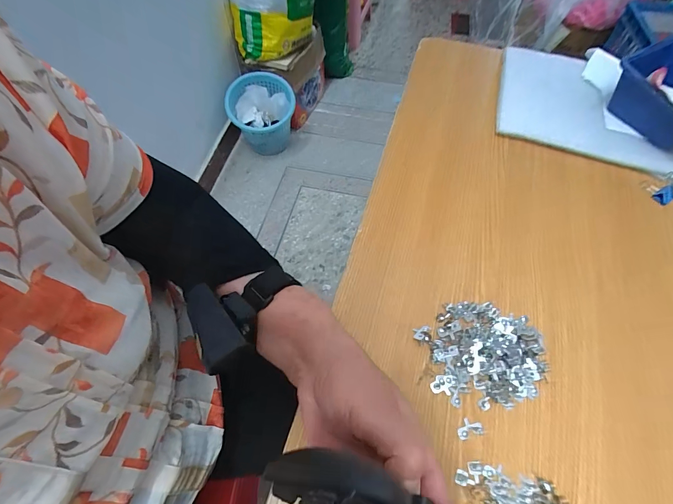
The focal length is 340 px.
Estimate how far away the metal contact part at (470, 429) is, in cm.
27.9
